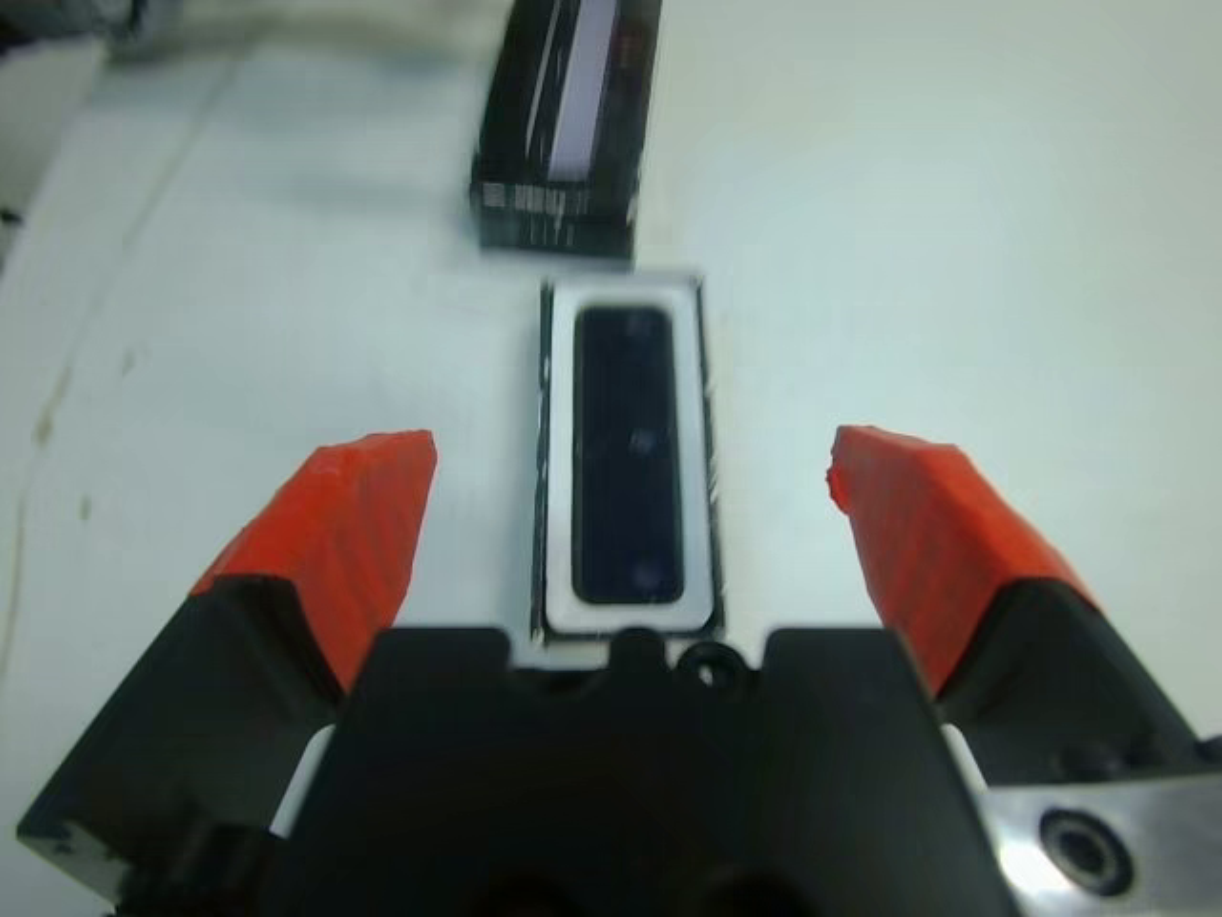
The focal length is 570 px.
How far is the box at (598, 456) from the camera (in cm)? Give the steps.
Actual span ≈ 4.7 cm
Edge pixels: (538, 459), (710, 453)
Span in the image = √((710 - 538)² + (459 - 453)²) = 172 px
Depth = focal length × actual span / span in the image = 570 × 4.7 / 172 = 15.6 cm
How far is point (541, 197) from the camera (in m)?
0.173
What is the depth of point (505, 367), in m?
0.184
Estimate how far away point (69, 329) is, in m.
0.177
